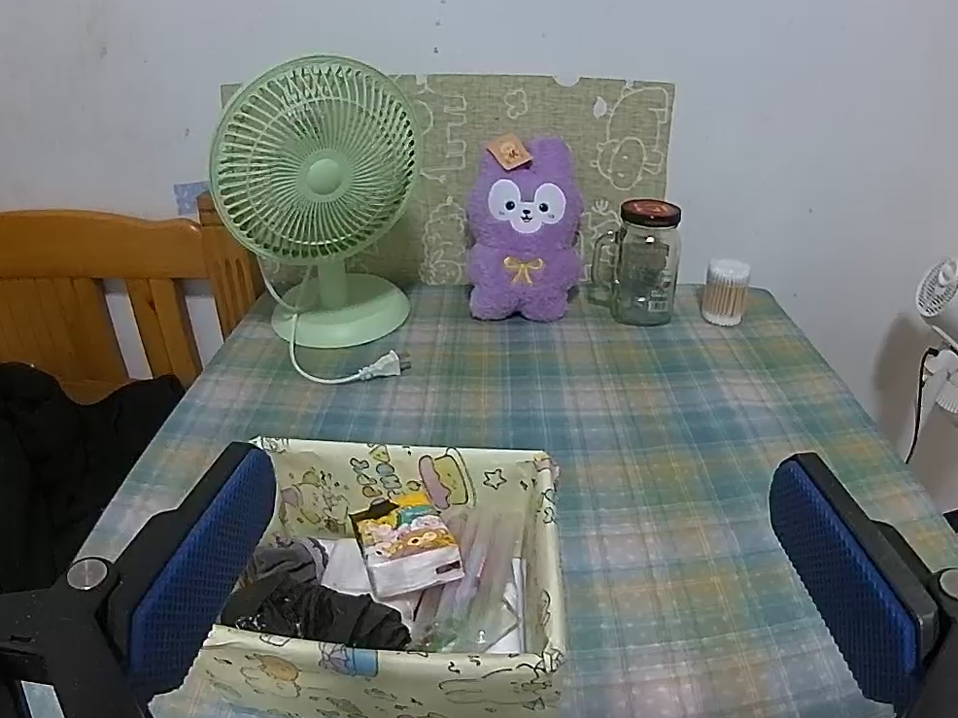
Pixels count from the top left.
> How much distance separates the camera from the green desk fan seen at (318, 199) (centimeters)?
I'd say 54.5 cm.
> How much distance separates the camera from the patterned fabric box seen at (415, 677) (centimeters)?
I'd say 22.1 cm.
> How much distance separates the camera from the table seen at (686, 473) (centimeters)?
I'd say 47.4 cm.
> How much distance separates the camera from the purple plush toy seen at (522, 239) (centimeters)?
I'd say 69.3 cm.
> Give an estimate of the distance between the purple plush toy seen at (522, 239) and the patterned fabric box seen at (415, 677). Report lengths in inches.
Close to 20.7 in.
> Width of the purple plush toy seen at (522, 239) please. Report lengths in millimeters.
About 135 mm across.
